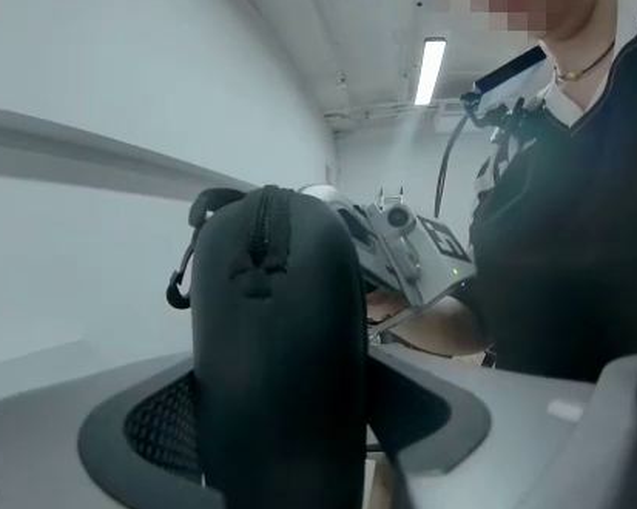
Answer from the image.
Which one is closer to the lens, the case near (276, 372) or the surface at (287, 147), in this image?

The case near (276, 372)

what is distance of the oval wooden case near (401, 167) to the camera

Not found

